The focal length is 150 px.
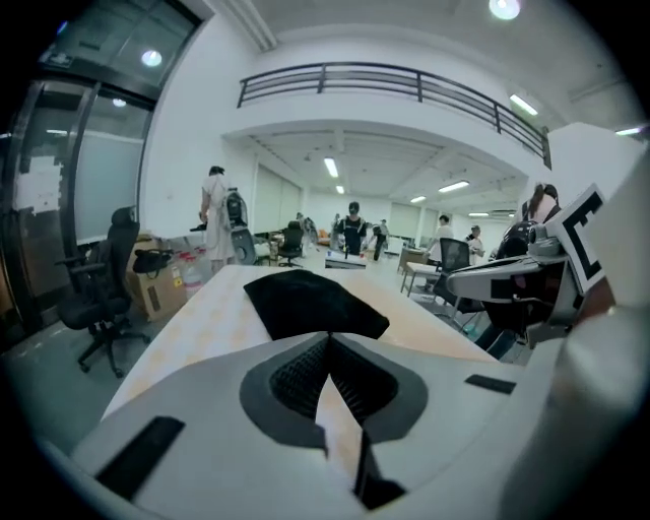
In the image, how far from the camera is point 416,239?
5.215m

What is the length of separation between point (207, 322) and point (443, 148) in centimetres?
350.8

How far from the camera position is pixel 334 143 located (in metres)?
2.695

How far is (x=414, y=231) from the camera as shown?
5.229 meters

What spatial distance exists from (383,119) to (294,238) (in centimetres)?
296.2

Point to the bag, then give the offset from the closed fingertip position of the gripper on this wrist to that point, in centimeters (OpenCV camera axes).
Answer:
[310, 303], offset (-4.5, 4.2, 20.4)

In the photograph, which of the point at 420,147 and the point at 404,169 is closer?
the point at 420,147

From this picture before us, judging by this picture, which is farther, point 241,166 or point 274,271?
point 241,166

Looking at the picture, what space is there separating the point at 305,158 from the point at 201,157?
199.0 centimetres

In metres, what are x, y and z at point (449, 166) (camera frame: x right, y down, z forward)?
(2.618, -1.985, 2.504)

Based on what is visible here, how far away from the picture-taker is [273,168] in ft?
12.388

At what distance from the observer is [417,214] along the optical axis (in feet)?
16.696

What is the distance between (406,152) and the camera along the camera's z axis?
8.420ft

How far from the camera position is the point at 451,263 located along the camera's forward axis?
136.9 centimetres

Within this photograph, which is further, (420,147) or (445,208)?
(445,208)

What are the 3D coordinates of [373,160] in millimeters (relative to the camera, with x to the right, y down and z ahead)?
(1098, -2353, 3288)

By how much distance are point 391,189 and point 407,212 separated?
1078mm

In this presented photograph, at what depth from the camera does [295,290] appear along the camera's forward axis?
339mm
